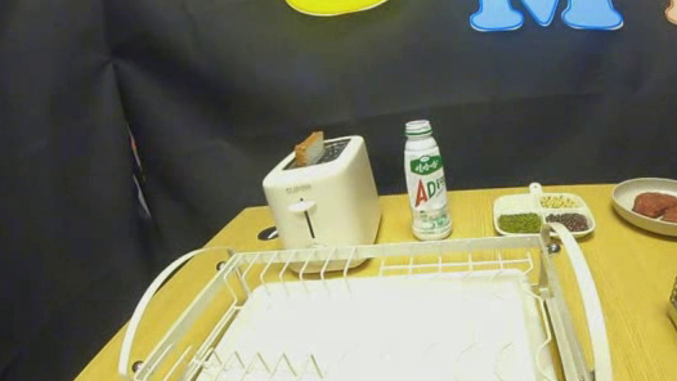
How far is the bottle located at <424, 184> to the white toaster located at <319, 193>?
A. 15 cm
B. 25 cm
-> A. 15 cm
Give the depth of the white toaster located at <319, 193> relative to the camera.
A. 31 cm
B. 54 cm
-> B. 54 cm
depth of the bottle located at <424, 184>
A. 58 cm
B. 119 cm
-> A. 58 cm
the depth at the spot at <94, 206>?
A. 43 cm
B. 92 cm
-> B. 92 cm
